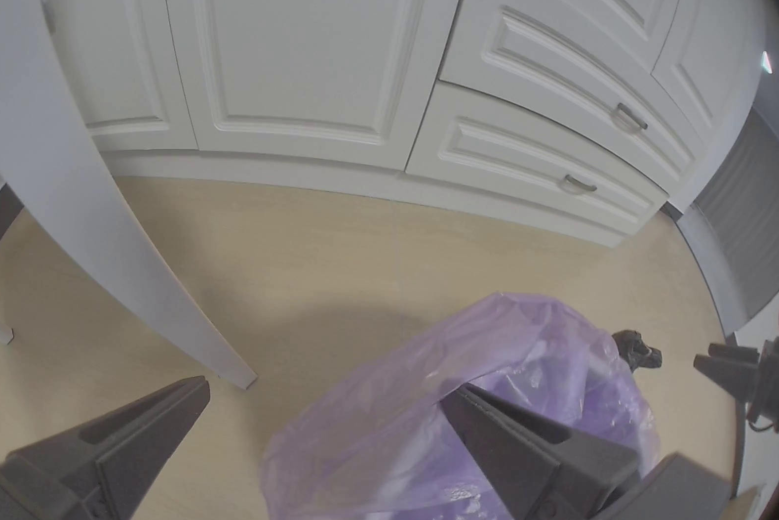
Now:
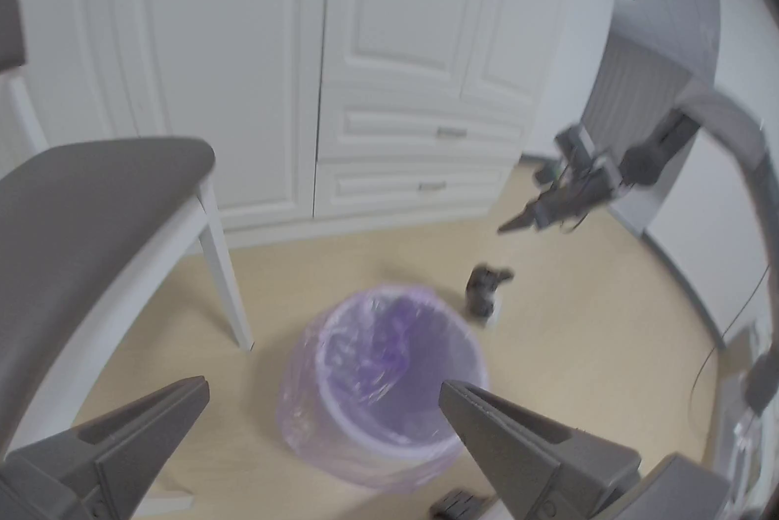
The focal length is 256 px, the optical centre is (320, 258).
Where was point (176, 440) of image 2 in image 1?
on the gripper
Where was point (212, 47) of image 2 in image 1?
out of view
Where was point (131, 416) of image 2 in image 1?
on the gripper
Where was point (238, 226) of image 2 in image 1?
[291, 155]
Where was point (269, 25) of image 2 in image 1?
out of view
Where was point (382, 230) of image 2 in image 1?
[490, 223]
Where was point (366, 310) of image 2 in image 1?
hidden
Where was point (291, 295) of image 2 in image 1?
[336, 278]
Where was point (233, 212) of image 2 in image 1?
[286, 131]
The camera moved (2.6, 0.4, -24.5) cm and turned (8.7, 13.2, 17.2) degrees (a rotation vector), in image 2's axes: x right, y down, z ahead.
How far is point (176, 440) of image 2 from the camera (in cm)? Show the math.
In image 1: it moves with the camera, so can't triangulate
Estimated depth ≈ 7.0 cm
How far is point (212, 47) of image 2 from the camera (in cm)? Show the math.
In image 1: out of view, so can't triangulate
Estimated depth ≈ 37.5 cm
